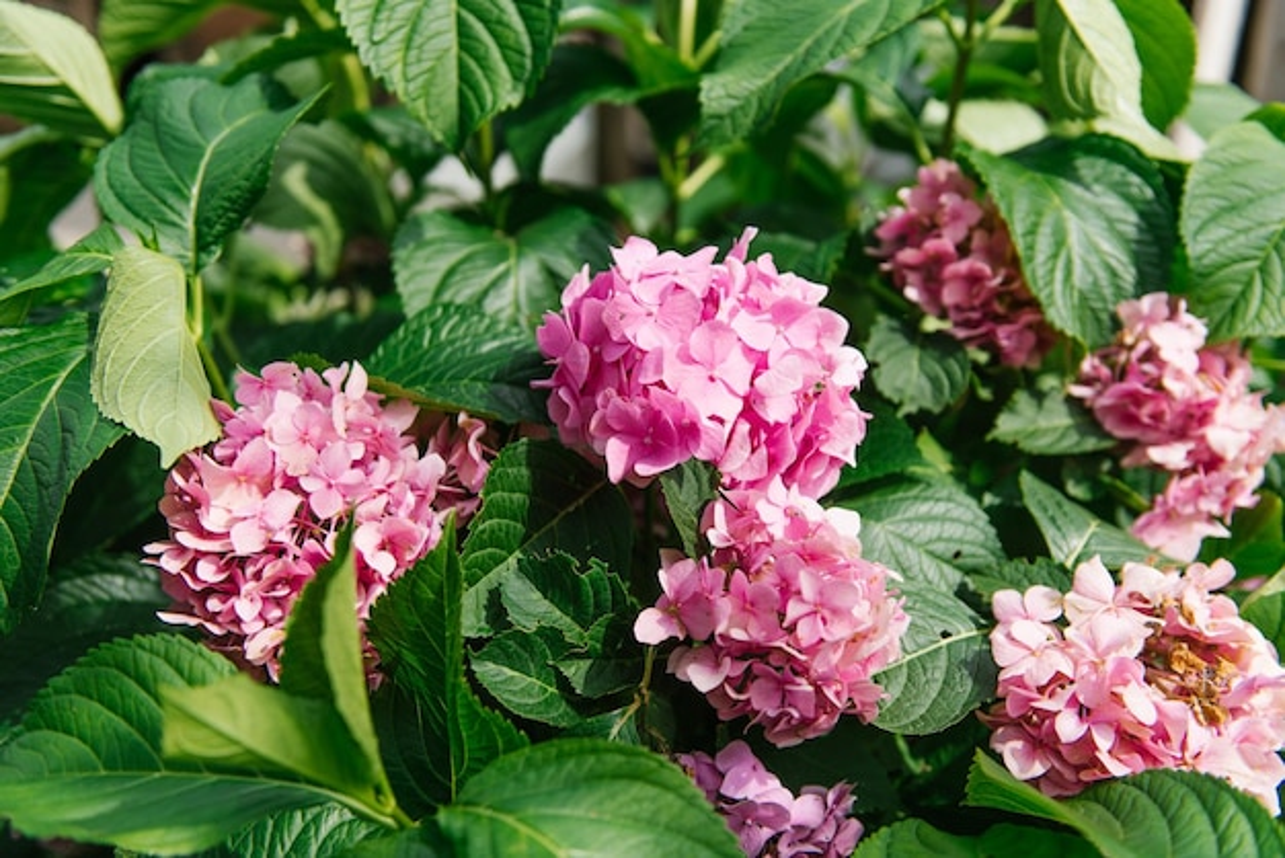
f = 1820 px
[request] Depth to the green leaf located at (432, 684), please. Answer in a sentence.
[reply] From the lens, the green leaf located at (432, 684) is about 755 mm away.
